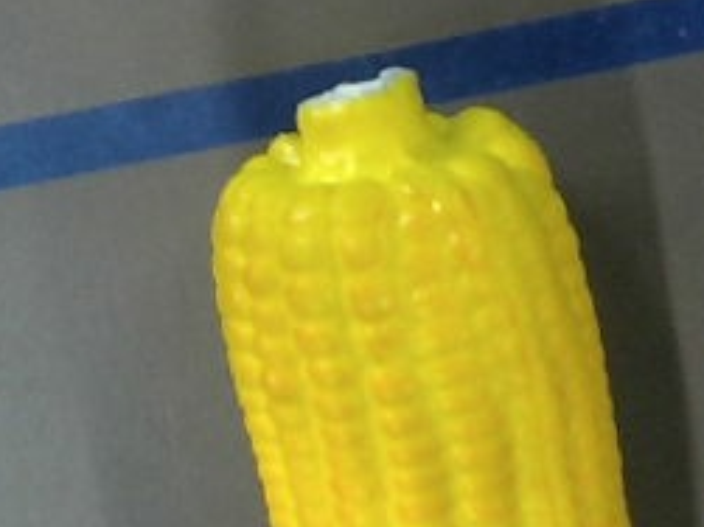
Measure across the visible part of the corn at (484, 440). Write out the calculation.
Real span ≈ 4.8 cm
Edges: (263, 482), (610, 417)
Span in the image = √((610 - 263)² + (482 - 417)²) = 353 px
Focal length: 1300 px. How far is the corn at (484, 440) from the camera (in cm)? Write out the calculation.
Distance from the camera = focal length × real span / span in the image = 1300 × 4.8 / 353 = 17.7 cm
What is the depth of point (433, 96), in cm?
20.3
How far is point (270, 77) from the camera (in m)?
0.201
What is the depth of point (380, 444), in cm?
16.7
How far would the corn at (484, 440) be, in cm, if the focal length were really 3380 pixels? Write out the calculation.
Distance from the camera = focal length × real span / span in the image = 3380 × 4.8 / 353 = 46.0 cm
